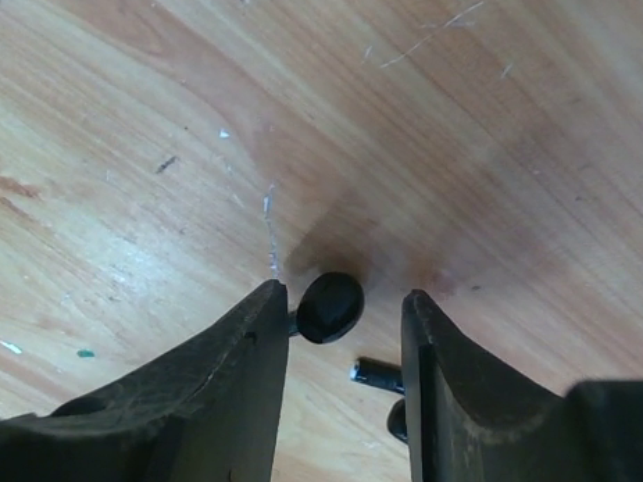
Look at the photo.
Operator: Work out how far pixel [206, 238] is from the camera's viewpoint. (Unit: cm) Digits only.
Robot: 15.1
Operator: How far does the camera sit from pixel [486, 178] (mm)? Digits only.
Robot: 125
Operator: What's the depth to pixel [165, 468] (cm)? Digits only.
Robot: 6.3
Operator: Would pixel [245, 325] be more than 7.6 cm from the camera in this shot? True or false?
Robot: True
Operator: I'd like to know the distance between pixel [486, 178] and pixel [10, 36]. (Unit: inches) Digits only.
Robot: 4.0
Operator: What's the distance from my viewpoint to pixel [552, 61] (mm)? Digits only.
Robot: 105
